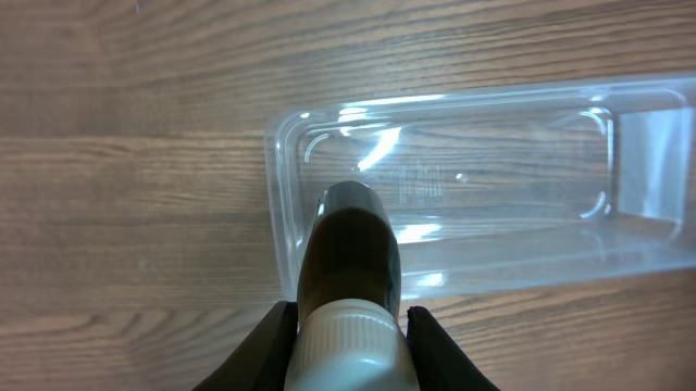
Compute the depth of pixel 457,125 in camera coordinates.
That's 12.6 inches.
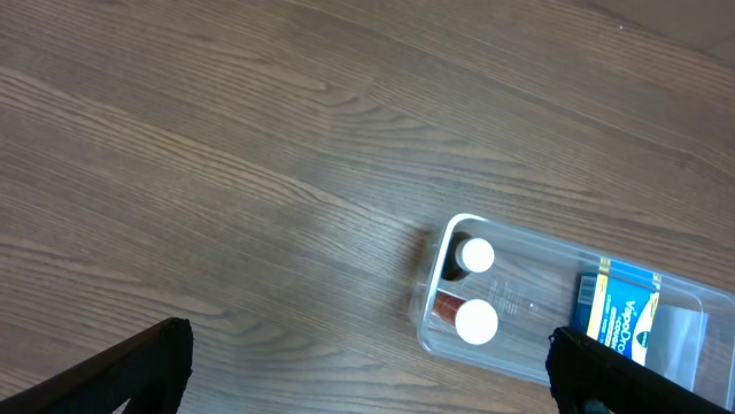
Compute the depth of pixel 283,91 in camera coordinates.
That's 17.3 inches.
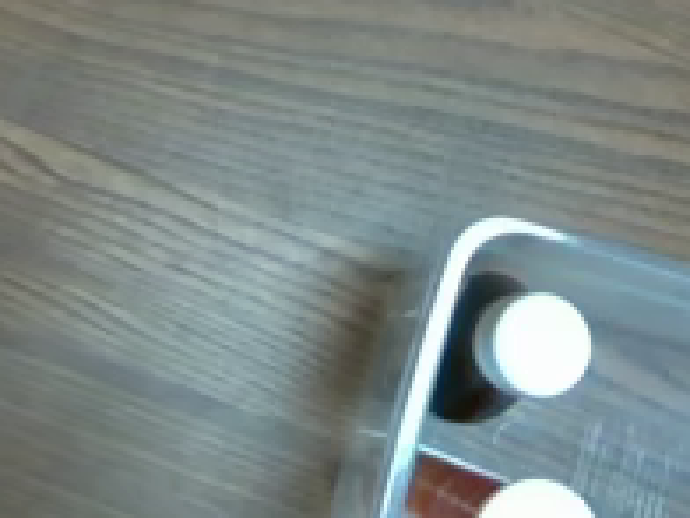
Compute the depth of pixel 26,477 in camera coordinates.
That's 16.2 inches.
